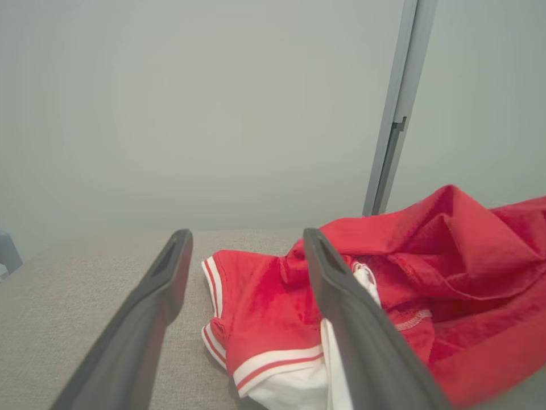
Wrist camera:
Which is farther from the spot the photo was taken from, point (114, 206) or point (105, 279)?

point (114, 206)

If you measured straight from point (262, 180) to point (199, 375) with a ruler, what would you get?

approx. 20.9 inches

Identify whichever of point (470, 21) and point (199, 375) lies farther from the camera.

point (470, 21)

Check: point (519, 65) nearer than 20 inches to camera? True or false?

false

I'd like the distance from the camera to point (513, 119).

approx. 28.6 inches

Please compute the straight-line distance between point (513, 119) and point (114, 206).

approx. 40.4 inches

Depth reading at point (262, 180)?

approx. 27.8 inches

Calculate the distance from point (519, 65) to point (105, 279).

approx. 37.3 inches

